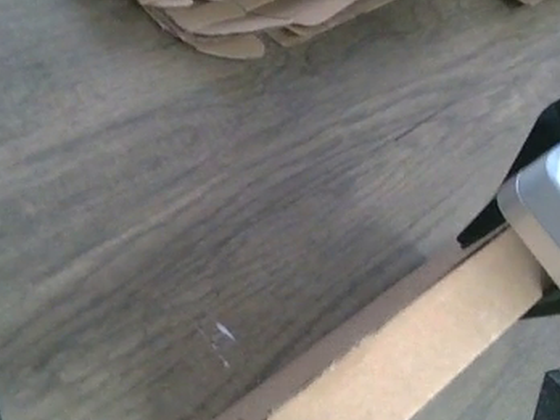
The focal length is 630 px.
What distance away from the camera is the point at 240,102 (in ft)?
1.38

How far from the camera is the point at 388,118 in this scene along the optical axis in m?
0.45

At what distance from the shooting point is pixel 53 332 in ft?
1.03

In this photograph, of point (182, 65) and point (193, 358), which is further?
point (182, 65)

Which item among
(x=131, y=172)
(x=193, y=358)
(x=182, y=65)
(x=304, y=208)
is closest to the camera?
(x=193, y=358)

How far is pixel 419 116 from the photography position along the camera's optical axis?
463 mm

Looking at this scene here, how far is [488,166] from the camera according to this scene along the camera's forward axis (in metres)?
0.46

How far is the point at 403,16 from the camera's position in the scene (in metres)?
0.51

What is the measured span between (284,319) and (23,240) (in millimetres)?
147

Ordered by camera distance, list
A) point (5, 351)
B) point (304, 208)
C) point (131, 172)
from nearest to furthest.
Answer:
point (5, 351) → point (131, 172) → point (304, 208)

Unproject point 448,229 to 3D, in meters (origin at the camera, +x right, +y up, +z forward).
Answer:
(0.111, -0.012, 0.419)

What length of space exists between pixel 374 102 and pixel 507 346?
18.9 centimetres

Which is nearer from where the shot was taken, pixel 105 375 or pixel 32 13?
pixel 105 375

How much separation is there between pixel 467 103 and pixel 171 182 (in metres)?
0.24

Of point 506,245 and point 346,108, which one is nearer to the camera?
point 506,245

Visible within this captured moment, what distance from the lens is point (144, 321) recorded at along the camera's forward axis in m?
0.33

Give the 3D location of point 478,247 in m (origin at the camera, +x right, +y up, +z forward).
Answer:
(0.077, -0.014, 0.246)

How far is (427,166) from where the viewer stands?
442 mm

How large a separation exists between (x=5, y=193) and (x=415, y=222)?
0.25 metres

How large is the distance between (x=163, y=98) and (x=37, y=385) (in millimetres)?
191

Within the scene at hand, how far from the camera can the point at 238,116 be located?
0.41 metres

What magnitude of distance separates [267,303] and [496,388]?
14.3 cm

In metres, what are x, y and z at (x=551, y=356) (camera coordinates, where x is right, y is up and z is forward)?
(0.167, -0.090, 0.394)
